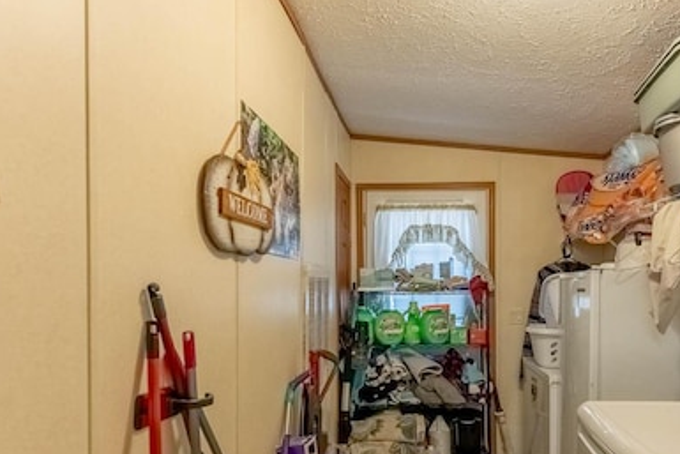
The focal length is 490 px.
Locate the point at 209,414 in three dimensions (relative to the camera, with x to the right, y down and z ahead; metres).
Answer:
(-0.33, 0.48, 1.28)

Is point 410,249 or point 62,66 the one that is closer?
point 62,66

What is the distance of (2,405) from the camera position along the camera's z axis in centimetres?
70

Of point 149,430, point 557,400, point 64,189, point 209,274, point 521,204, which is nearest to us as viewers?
point 64,189

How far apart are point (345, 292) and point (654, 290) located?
2015mm

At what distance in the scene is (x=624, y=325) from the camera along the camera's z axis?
205cm

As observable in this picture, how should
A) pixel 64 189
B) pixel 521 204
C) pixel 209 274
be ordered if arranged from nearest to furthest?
pixel 64 189
pixel 209 274
pixel 521 204

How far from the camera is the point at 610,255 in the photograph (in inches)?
130

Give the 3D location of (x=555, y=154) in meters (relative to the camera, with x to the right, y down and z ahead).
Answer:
(1.62, -0.54, 3.55)

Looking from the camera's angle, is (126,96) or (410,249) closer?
(126,96)

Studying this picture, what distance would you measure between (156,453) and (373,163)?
302 cm

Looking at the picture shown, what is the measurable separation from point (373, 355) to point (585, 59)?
224cm

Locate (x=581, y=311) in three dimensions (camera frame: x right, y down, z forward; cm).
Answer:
(119, 41, 223)

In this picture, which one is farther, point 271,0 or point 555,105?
point 555,105

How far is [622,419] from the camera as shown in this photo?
47.4 inches

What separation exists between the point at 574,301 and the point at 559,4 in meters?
1.38

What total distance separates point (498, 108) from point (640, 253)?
1143mm

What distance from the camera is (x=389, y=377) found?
3.27 m

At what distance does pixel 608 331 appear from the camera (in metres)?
2.06

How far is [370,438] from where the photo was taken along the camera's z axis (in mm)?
2928

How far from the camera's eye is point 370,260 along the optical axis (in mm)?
3754

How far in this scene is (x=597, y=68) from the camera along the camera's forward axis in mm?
2166

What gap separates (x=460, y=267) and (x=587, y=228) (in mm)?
1017
